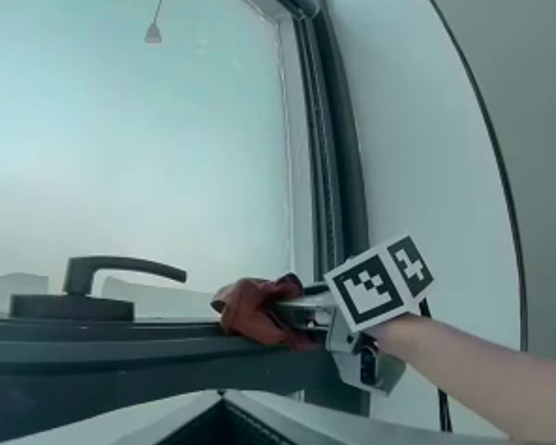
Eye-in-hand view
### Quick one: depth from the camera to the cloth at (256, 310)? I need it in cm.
Roughly 33.0cm

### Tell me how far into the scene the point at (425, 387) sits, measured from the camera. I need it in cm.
Roughly 45.1cm

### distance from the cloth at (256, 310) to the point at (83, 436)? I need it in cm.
Roughly 28.1cm

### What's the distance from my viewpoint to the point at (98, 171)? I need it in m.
Roughly 0.285m

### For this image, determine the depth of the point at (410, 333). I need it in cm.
Roughly 24.8cm

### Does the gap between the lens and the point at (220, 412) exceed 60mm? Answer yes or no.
Yes

